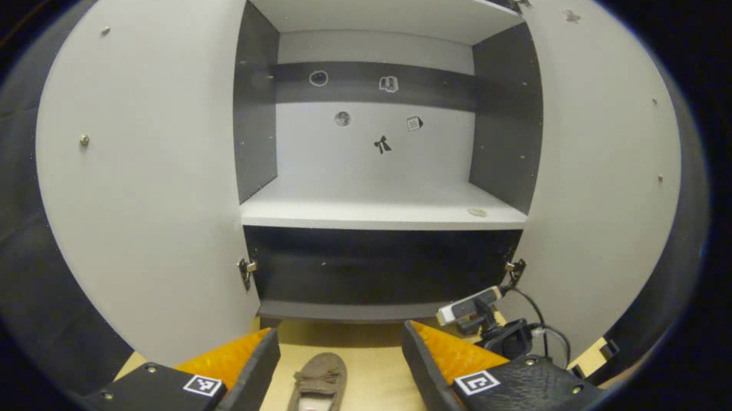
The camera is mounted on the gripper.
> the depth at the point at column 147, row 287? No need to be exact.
About 13 centimetres.
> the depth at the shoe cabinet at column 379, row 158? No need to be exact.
About 60 centimetres.
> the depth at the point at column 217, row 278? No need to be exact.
About 26 centimetres.
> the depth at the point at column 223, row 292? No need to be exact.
About 27 centimetres.
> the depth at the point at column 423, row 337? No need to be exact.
About 12 centimetres.
